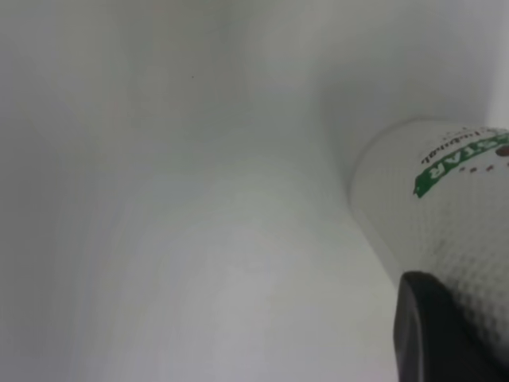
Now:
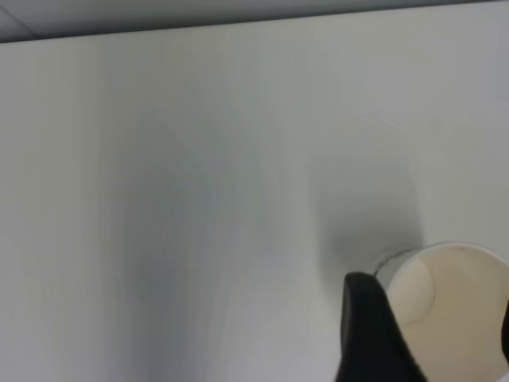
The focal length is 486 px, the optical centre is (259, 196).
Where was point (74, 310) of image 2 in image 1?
out of view
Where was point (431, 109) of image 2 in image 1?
out of view
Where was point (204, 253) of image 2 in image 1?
[38, 75]
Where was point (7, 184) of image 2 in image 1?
out of view
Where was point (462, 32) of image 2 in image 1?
out of view
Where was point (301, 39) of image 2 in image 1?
out of view
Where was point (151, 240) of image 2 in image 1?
out of view
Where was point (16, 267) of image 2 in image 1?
out of view
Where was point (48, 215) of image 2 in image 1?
out of view
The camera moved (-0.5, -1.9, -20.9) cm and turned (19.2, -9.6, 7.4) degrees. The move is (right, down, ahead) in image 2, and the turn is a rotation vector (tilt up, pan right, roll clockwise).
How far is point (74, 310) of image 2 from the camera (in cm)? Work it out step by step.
Same point in image 1: out of view, so can't triangulate
Estimated depth ≈ 39.9 cm
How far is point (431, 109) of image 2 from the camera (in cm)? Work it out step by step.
Same point in image 1: out of view, so can't triangulate
Estimated depth ≈ 41.3 cm
